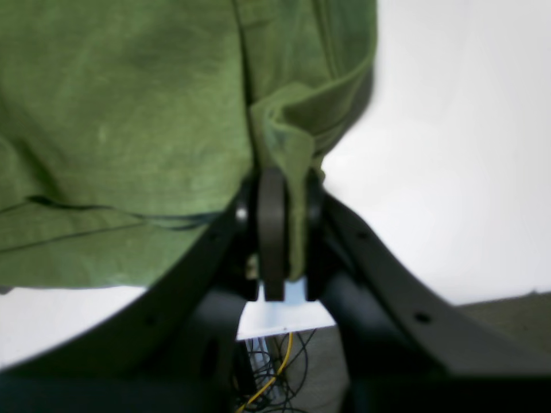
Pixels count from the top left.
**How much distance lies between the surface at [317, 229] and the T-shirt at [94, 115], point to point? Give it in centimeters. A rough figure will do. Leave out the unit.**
13

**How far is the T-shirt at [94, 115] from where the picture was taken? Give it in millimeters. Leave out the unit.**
161

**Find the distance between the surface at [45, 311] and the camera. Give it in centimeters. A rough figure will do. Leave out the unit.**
19

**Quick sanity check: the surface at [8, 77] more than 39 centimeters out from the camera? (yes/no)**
No

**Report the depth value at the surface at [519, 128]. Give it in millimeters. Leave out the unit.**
129

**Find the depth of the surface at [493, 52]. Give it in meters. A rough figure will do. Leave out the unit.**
0.13

